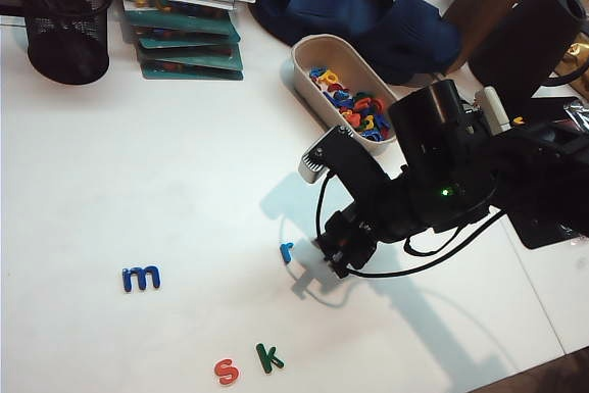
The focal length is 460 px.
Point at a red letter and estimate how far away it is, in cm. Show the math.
Pixel: (226, 372)
Opposite edges: (221, 360), (231, 382)
Span in the image = √((231 − 221)² + (382 − 360)²) = 24 px
True span ≈ 2.4 cm
Distance from the camera = focal length × true span / span in the image = 460 × 2.4 / 24 = 46.0 cm
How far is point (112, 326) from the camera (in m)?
0.442
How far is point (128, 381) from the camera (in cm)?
42.8
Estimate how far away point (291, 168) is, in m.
0.604
